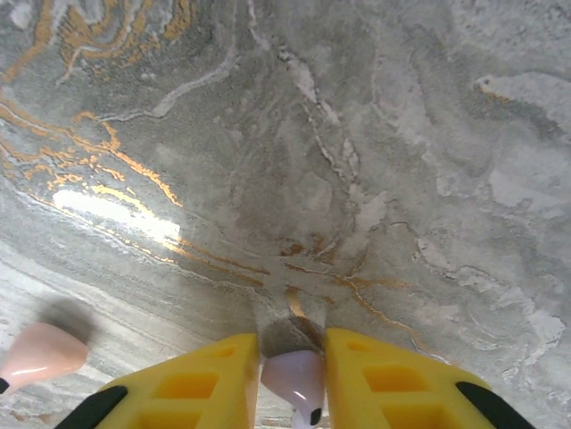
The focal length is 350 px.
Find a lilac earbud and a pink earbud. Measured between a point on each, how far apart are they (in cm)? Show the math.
Lilac earbud: at (294, 376), depth ≈ 8.6 cm
Pink earbud: at (40, 353), depth ≈ 8.2 cm
Offset in the image plane ≈ 6.1 cm
Depth offset = 8.6 - 8.2 = 0.4 cm
Total distance = √(offset in the image plane² + depth offset²) = √(6.1² + 0.4²) = 6.1 cm
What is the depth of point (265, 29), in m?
0.063
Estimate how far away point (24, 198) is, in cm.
7.6
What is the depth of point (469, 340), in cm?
9.4
